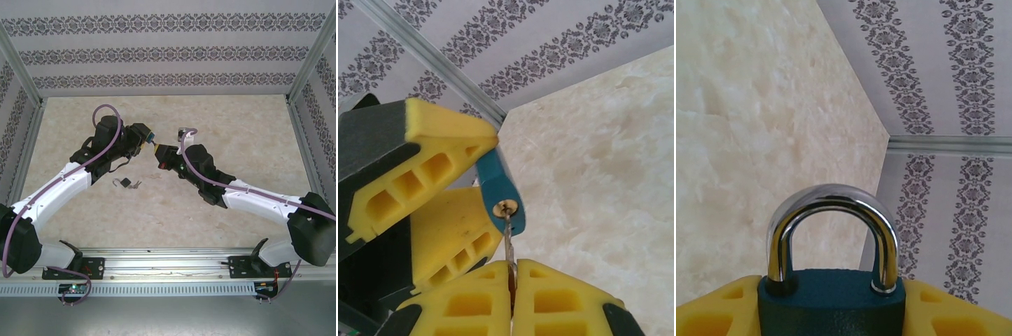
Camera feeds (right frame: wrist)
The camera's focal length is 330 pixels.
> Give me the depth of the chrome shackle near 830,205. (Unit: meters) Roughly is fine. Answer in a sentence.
Along the camera's viewing axis, the chrome shackle near 830,205 is 0.08m out.
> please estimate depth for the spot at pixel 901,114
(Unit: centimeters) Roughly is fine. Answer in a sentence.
The camera is separated from the spot at pixel 901,114 by 78cm.
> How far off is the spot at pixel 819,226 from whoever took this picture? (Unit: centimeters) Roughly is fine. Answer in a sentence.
The spot at pixel 819,226 sits 55cm from the camera.
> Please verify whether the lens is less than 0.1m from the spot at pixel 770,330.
yes
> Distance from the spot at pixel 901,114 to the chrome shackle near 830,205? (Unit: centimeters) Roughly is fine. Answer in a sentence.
distance from the chrome shackle near 830,205 to the spot at pixel 901,114 is roughly 72cm
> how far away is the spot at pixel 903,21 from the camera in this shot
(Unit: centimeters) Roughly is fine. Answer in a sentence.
Measured from the camera, the spot at pixel 903,21 is 54cm away.
